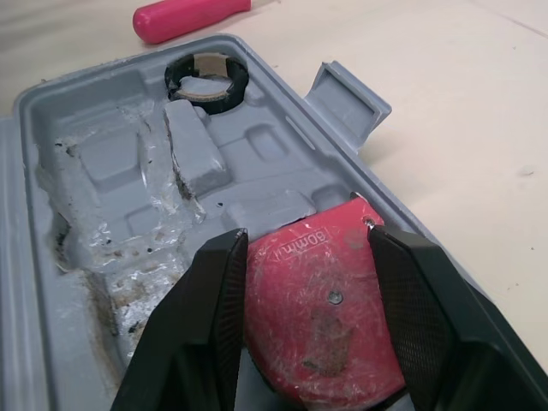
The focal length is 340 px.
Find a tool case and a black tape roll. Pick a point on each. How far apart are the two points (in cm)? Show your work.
Tool case: pixel (101, 229), depth: about 13.8 cm
Black tape roll: pixel (204, 64), depth: about 19.2 cm
Gap across the image: about 9.6 cm
Depth gap = 19.2 - 13.8 = 5.4 cm
Total distance = sqrt(gap across the image^2 + depth gap^2) = sqrt(9.6^2 + 5.4^2) = 11.0 cm
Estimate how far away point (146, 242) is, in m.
0.133
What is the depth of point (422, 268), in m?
0.076
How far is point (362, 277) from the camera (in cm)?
10.0
